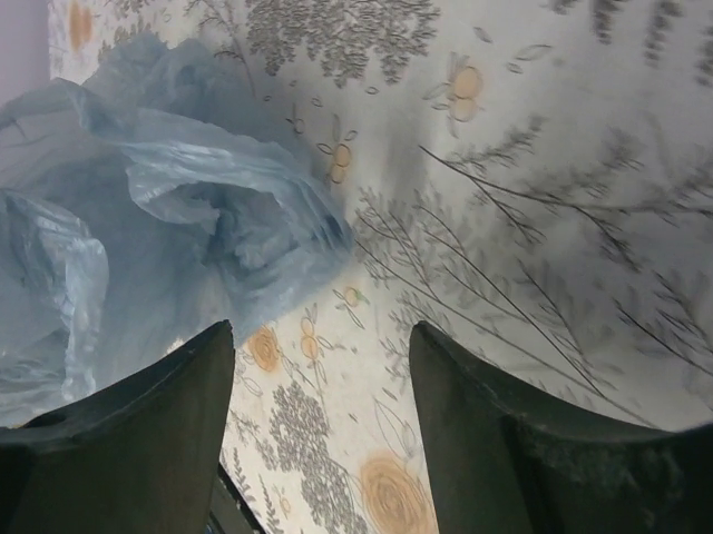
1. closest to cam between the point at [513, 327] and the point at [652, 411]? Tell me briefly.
The point at [652, 411].
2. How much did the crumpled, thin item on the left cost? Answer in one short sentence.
I can't tell its price from the photo.
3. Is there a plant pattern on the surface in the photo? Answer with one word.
Yes
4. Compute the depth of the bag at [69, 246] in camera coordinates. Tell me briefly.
5.6 inches.
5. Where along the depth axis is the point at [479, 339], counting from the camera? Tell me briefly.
The camera is 6.3 inches from the point at [479, 339].
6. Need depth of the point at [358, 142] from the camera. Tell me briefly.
7.5 inches or so.
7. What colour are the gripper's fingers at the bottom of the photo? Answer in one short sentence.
The gripper's fingers are black.
